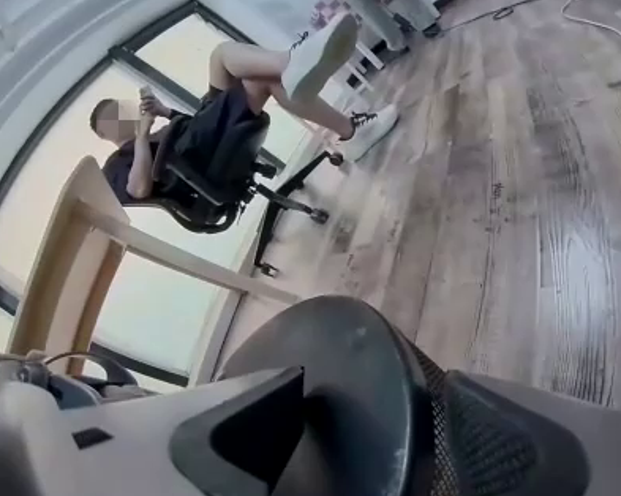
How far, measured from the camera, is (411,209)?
54.2 centimetres

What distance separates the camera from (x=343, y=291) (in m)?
0.615

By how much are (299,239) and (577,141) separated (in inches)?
39.63

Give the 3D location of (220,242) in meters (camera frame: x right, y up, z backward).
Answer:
(-0.639, 0.041, -1.729)

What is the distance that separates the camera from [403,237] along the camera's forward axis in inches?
20.34

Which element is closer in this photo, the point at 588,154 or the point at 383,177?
the point at 588,154

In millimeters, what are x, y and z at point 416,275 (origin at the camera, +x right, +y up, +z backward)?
(203, -54, -431)

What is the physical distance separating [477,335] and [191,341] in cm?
168.4

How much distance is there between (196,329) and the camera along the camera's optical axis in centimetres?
154.5

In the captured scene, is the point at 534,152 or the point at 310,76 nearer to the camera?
the point at 534,152

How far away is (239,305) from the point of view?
1366 mm

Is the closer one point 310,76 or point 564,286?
point 564,286

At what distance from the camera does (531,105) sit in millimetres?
349

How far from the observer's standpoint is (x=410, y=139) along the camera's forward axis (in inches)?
28.32

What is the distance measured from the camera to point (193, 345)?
1.513 metres

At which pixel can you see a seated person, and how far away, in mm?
(201, 146), 865 mm

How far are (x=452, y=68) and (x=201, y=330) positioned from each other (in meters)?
1.980

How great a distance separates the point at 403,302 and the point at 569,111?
532 millimetres
